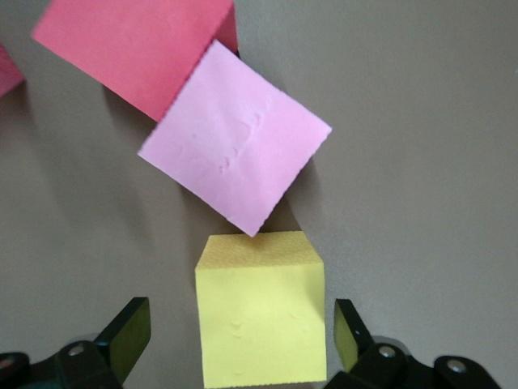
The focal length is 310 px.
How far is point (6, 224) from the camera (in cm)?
19.7
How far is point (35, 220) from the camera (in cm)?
19.7
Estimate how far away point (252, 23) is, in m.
0.187
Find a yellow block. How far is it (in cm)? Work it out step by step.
Location: (260, 284)
Edge pixels: (199, 312), (324, 304)
Span in the image = sqrt((324 - 199)^2 + (312 - 304)^2) = 125 px
Real span: about 5.8 cm
Depth = focal length * real span / span in the image = 310 * 5.8 / 125 = 14.4 cm
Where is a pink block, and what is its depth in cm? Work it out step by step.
Location: (235, 139)
Edge pixels: (177, 97), (291, 181)
Span in the image = sqrt((291 - 177)^2 + (181 - 97)^2) = 142 px
Real span: about 6.1 cm
Depth = focal length * real span / span in the image = 310 * 6.1 / 142 = 13.3 cm
